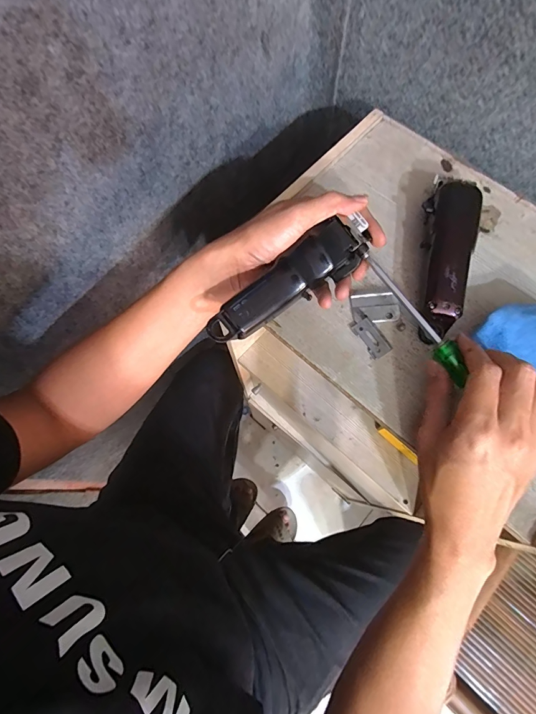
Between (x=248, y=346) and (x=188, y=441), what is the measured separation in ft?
0.658

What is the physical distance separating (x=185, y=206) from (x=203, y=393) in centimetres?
34.9

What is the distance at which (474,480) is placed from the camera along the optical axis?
0.270m

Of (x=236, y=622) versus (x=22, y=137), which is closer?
(x=22, y=137)

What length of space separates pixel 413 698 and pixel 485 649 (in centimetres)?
68.2

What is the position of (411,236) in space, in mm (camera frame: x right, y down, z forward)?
(155, -129, 400)

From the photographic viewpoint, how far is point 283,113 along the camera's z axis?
1.825 feet

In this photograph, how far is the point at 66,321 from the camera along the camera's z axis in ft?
1.572

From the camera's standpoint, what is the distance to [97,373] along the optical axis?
372 mm

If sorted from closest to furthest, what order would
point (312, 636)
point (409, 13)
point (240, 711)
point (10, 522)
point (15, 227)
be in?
point (10, 522)
point (240, 711)
point (15, 227)
point (409, 13)
point (312, 636)

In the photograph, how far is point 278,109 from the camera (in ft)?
1.776

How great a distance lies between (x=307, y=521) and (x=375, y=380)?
891 mm

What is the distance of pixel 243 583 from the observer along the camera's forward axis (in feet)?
1.757

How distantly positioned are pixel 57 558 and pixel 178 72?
1.468 ft

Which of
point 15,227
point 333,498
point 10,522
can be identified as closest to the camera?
point 10,522

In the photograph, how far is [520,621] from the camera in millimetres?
784

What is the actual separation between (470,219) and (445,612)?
0.344 m

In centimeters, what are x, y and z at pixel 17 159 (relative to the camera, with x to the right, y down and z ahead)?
(-21.3, -16.8, 31.7)

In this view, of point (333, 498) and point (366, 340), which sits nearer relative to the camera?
point (366, 340)

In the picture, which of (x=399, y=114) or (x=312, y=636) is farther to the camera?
(x=312, y=636)

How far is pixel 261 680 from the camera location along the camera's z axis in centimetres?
48.1

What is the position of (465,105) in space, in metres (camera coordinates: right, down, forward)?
(0.222, -0.282, 0.418)

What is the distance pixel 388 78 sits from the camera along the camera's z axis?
17.96 inches
